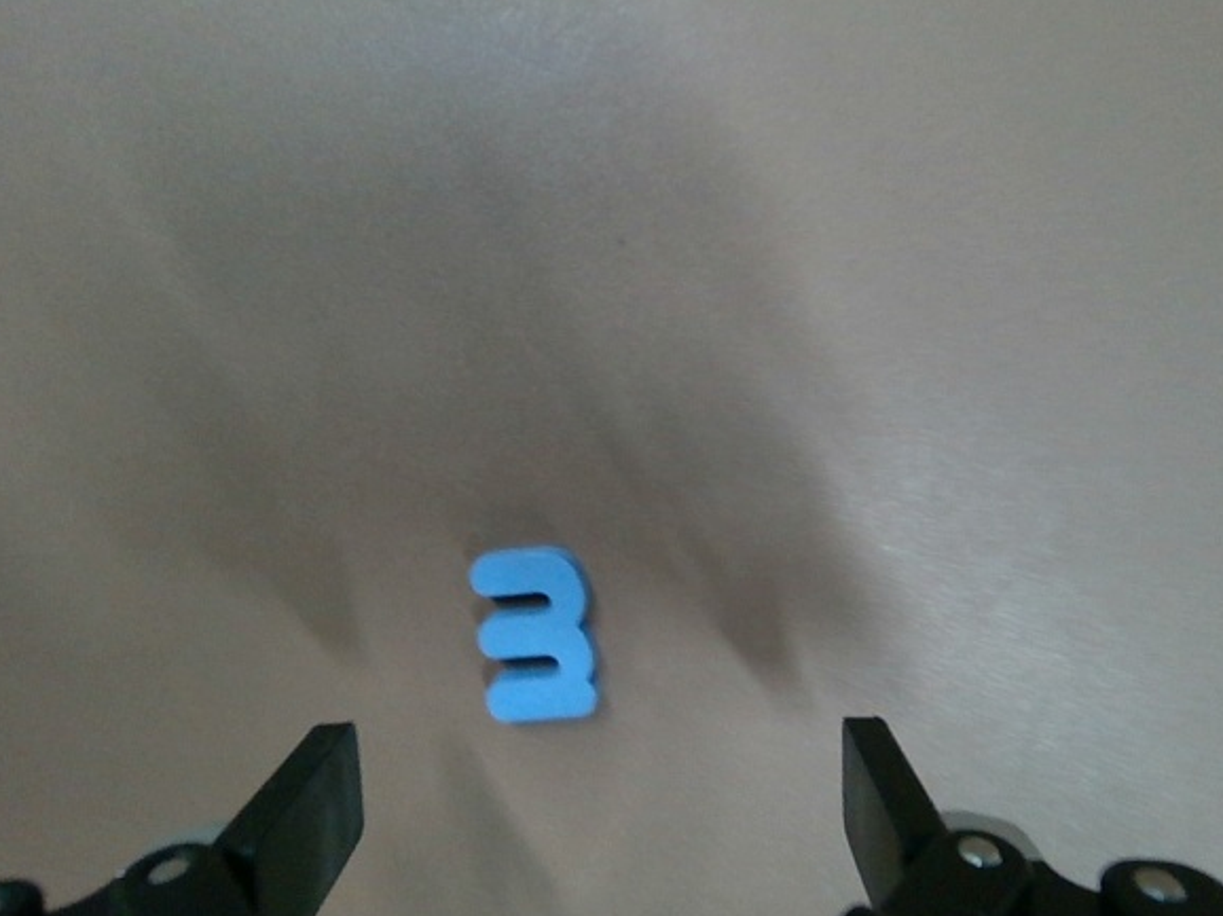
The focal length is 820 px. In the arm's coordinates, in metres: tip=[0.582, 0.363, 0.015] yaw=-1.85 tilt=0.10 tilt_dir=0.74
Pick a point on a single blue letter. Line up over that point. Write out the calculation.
Single blue letter: pixel (538, 633)
Spot straight below the gripper: (614, 695)
Offset right in the image ~ -0.015 m
Offset up in the image ~ 0.016 m
Image right, in the arm's axes = (cos(yaw), sin(yaw)) = (cos(-1.85), sin(-1.85)) = (-0.276, -0.961)
Image up, in the arm's axes = (-sin(yaw), cos(yaw)) = (0.961, -0.276)
Move = offset right * image right + offset up * image up = -0.015 * (-0.276, -0.961) + 0.016 * (0.961, -0.276) = (0.020, 0.010) m
Goal = tip + move = (0.582, 0.363) + (0.020, 0.010) = (0.602, 0.373) m
Distance to move = sqrt(0.020**2 + 0.010**2) = 0.022 m
Lined up before the move (within 0.02 m)? 0.022 >= 0.02, so no
